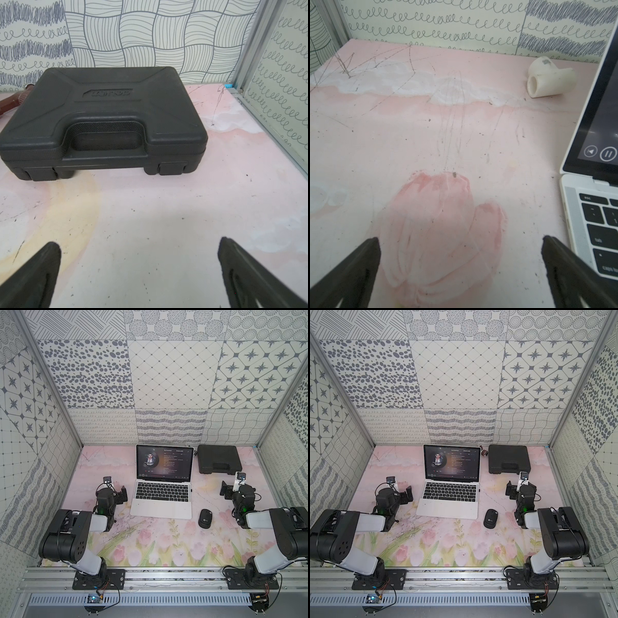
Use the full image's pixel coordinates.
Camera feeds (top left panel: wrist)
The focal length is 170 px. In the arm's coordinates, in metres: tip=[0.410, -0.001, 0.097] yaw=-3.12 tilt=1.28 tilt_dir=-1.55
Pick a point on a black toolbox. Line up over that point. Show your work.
Black toolbox: at (102, 115)
Where the gripper would land: (137, 285)
Gap right in the image ≈ -0.045 m
Gap up in the image ≈ 0.146 m
Image right, in the arm's axes = (cos(yaw), sin(yaw)) = (cos(-3.12), sin(-3.12)) = (-1.000, -0.022)
Image up, in the arm's axes = (-sin(yaw), cos(yaw)) = (0.022, -1.000)
Move = gap right × image right + gap up × image up = -0.045 × (-1.000, -0.022) + 0.146 × (0.022, -1.000) = (0.048, -0.145) m
New position = tip + move = (0.410, -0.001) + (0.048, -0.145) = (0.458, -0.146) m
Length of the move = √(0.048² + (-0.145)²) = 0.153 m
Already lined up (within 0.02 m)? 0.153 ≥ 0.02, so no
